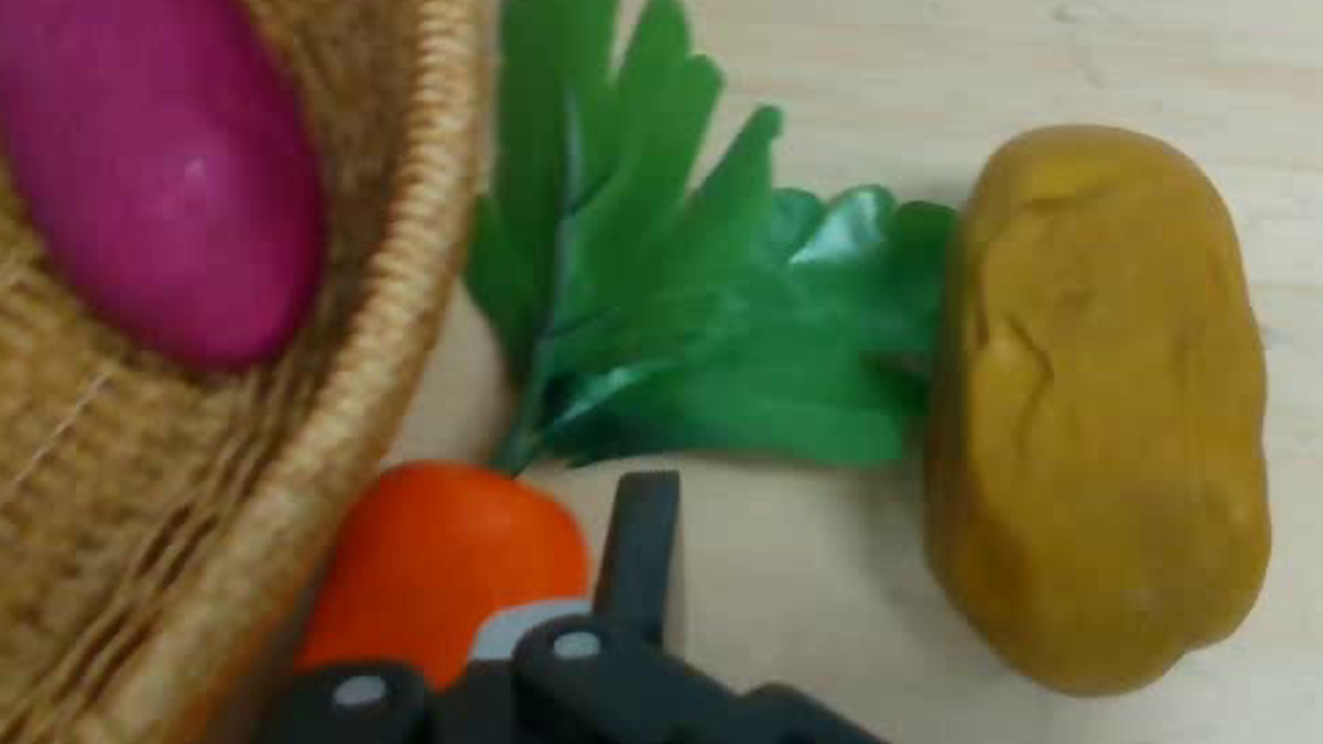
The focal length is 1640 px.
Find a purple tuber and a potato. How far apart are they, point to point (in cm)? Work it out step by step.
Purple tuber: at (126, 128), depth ≈ 25.2 cm
Potato: at (1096, 405), depth ≈ 24.3 cm
Offset in the image plane ≈ 15.2 cm
Depth offset = 25.2 − 24.3 = 0.9 cm
Straight-line distance = √(offset in the image plane² + depth offset²) = √(15.2² + 0.9²) = 15.2 cm
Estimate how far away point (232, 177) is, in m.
0.254
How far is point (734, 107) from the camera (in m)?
0.318
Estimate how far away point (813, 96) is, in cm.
32.0
